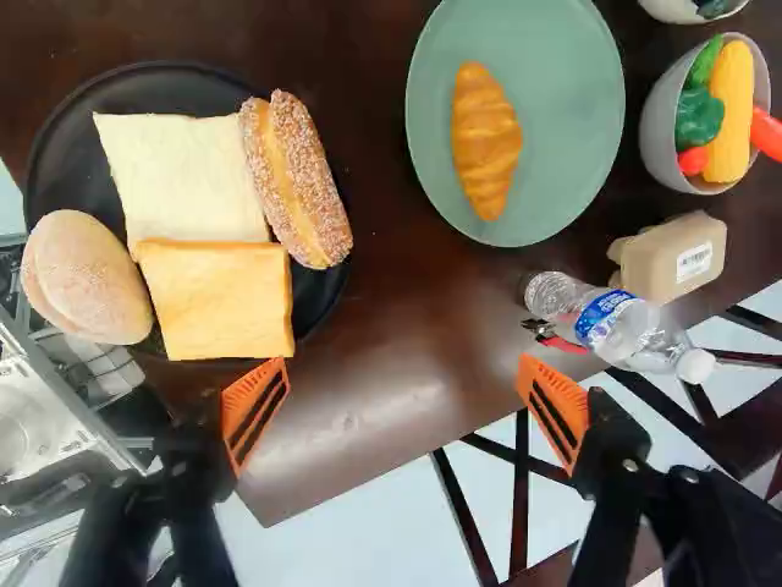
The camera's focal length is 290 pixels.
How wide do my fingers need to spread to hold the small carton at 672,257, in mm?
93 millimetres
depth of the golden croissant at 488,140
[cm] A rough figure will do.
27 centimetres
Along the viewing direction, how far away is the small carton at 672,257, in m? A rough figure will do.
0.34 metres
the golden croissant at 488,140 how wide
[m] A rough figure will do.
0.07 metres
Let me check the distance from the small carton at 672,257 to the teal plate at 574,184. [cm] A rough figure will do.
14 centimetres
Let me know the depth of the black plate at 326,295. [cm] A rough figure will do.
30 centimetres
